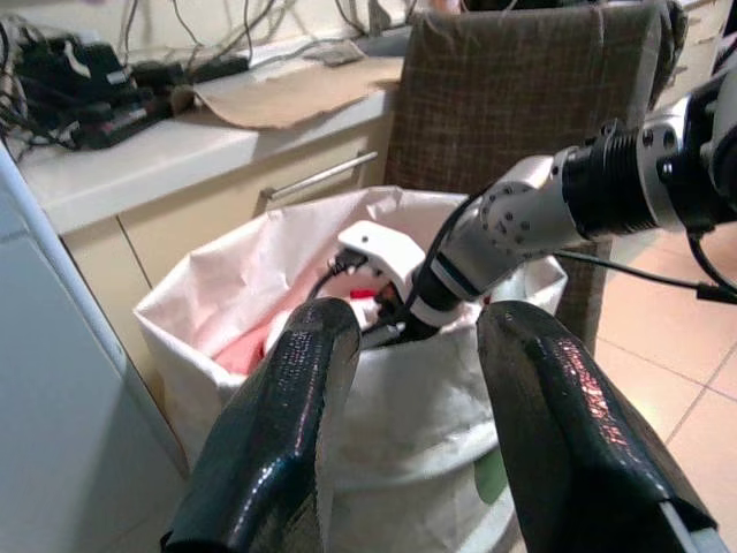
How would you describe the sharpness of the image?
The image is somewhat soft and grainy, although the main objects remain recognisable.
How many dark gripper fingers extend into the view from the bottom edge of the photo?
There are two dark gripper fingers.
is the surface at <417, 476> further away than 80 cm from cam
No.
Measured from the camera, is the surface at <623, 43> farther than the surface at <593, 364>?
Yes.
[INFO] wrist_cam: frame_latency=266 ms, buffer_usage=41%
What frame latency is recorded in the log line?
266 ms
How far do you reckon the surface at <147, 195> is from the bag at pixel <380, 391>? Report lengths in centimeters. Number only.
37.4
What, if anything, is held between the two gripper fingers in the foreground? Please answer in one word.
Nothing
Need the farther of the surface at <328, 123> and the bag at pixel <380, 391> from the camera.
surface at <328, 123>
